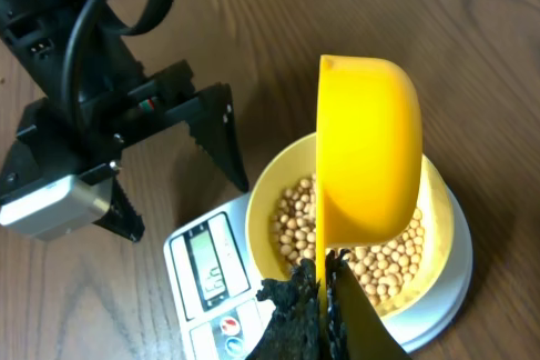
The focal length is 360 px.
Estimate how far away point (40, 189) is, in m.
0.160
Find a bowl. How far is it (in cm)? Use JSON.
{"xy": [293, 165], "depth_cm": 24.0}
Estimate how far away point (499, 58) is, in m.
0.337
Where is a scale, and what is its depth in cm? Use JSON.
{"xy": [214, 276], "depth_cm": 27.0}
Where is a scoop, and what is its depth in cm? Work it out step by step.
Position in the image: (369, 123)
Edges: (369, 58), (369, 245)
Size in pixels = 245 - 58 = 187 px
Actual size: about 5.3 cm
Depth = focal length * actual size / size in pixels = 360 * 5.3 / 187 = 10.2 cm
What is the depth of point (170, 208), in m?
0.325
